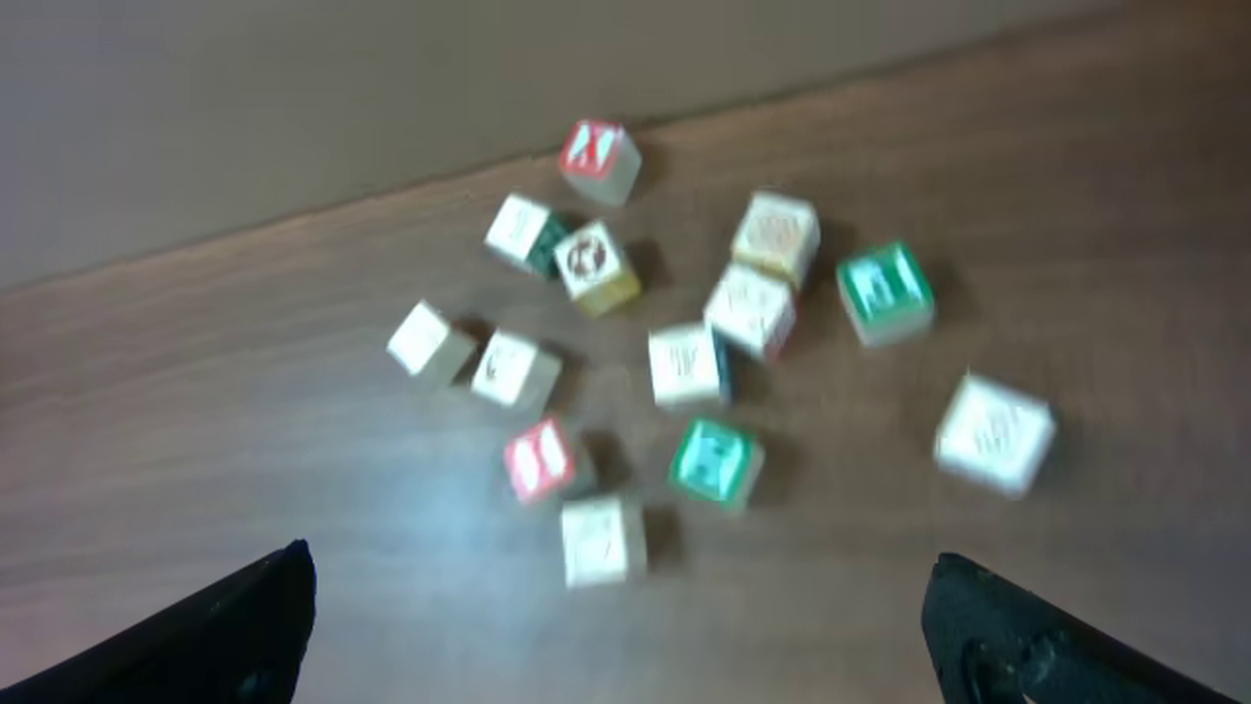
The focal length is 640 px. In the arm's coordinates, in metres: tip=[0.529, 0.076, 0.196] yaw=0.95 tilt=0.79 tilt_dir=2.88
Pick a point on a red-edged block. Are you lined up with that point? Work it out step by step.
Red-edged block: pixel (544, 456)
Going straight down, the gripper lands at: (773, 559)
Gap right in the image ≈ -0.099 m
Gap up in the image ≈ 0.045 m
Image right, in the arm's axes = (cos(yaw), sin(yaw)) = (cos(0.95), sin(0.95)) = (0.582, 0.813)
Image up, in the arm's axes = (-sin(yaw), cos(yaw)) = (-0.813, 0.582)
Move = gap right × image right + gap up × image up = -0.099 × (0.582, 0.813) + 0.045 × (-0.813, 0.582) = (-0.094, -0.054) m
Target = tip + move = (0.529, 0.076) + (-0.094, -0.054) = (0.435, 0.022) m
Length of the move = √((-0.094)² + (-0.054)²) = 0.108 m
Lined up (within 0.02 m)? 0.108 ≥ 0.02, so no
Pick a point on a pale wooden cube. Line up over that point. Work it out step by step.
Pale wooden cube: pixel (997, 429)
Going straight down, the gripper lands at: (773, 559)
Gap right in the image ≈ 0.089 m
Gap up in the image ≈ 0.048 m
Image right, in the arm's axes = (cos(yaw), sin(yaw)) = (cos(0.95), sin(0.95)) = (0.582, 0.813)
Image up, in the arm's axes = (-sin(yaw), cos(yaw)) = (-0.813, 0.582)
Move = gap right × image right + gap up × image up = 0.089 × (0.582, 0.813) + 0.048 × (-0.813, 0.582) = (0.013, 0.100) m
Target = tip + move = (0.529, 0.076) + (0.013, 0.100) = (0.542, 0.176) m
Length of the move = √(0.013² + 0.100²) = 0.101 m
Lined up to begin with (within 0.02 m)? 0.101 ≥ 0.02, so no
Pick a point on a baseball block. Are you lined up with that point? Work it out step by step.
Baseball block: pixel (597, 272)
Going straight down, the gripper lands at: (773, 559)
Gap right in the image ≈ -0.074 m
Gap up in the image ≈ 0.134 m
Image right, in the arm's axes = (cos(yaw), sin(yaw)) = (cos(0.95), sin(0.95)) = (0.582, 0.813)
Image up, in the arm's axes = (-sin(yaw), cos(yaw)) = (-0.813, 0.582)
Move = gap right × image right + gap up × image up = -0.074 × (0.582, 0.813) + 0.134 × (-0.813, 0.582) = (-0.152, 0.018) m
Target = tip + move = (0.529, 0.076) + (-0.152, 0.018) = (0.377, 0.094) m
Length of the move = √((-0.152)² + 0.018²) = 0.153 m
Lined up (within 0.02 m)? 0.153 ≥ 0.02, so no
